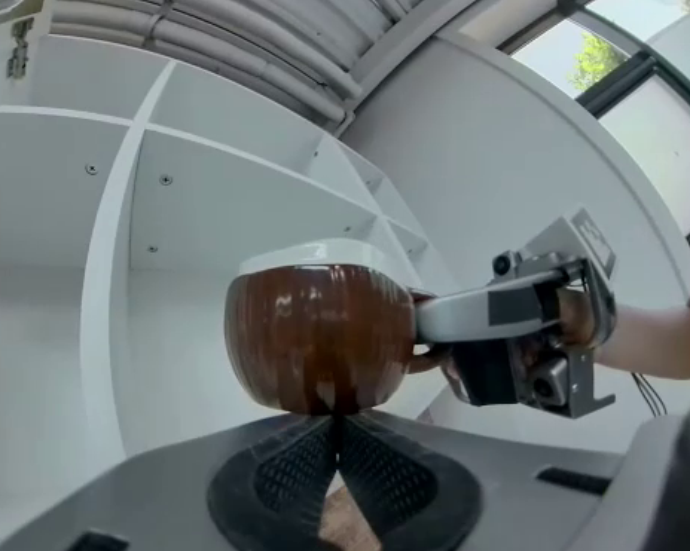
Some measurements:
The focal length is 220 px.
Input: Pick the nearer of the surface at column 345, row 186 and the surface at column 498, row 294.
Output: The surface at column 498, row 294
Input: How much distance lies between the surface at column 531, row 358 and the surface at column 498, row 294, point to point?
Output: About 8.1 cm
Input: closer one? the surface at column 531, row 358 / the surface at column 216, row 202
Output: The surface at column 531, row 358
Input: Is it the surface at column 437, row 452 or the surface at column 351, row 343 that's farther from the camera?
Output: The surface at column 351, row 343
